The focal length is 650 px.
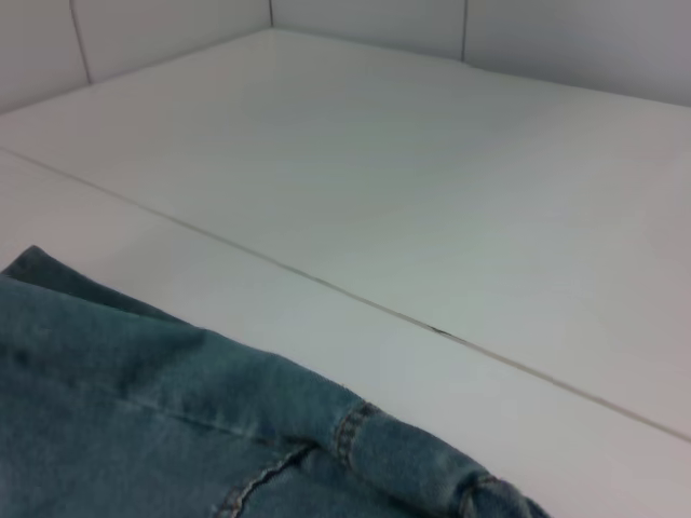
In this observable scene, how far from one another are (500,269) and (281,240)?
0.639 ft

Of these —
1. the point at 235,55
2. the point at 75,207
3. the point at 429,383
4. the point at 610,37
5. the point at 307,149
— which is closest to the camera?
the point at 429,383

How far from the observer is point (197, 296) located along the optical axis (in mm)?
519

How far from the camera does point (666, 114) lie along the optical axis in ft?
2.768

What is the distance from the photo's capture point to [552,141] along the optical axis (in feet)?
2.538

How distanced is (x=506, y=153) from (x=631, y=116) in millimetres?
215

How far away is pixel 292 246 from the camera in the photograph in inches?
22.87

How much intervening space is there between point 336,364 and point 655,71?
682 mm

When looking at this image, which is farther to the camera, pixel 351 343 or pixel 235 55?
pixel 235 55

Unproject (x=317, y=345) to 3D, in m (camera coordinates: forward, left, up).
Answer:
(0.466, 0.025, -0.061)

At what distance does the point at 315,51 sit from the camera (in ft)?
3.663

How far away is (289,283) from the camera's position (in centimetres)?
53.2

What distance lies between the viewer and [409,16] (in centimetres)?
104.4

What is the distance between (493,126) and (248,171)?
0.316m

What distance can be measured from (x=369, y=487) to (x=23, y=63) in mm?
771

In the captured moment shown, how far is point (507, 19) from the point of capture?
3.153 feet

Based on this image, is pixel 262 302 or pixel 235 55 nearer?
pixel 262 302

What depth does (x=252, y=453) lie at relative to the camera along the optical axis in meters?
0.375

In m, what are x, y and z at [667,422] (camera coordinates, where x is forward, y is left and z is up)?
(0.403, -0.192, -0.099)

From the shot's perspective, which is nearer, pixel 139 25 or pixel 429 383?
pixel 429 383

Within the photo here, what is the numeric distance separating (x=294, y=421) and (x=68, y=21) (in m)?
0.743

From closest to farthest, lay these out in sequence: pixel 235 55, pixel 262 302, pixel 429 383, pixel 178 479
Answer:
1. pixel 178 479
2. pixel 429 383
3. pixel 262 302
4. pixel 235 55

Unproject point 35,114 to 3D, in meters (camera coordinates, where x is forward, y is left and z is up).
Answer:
(0.864, 0.415, 0.191)
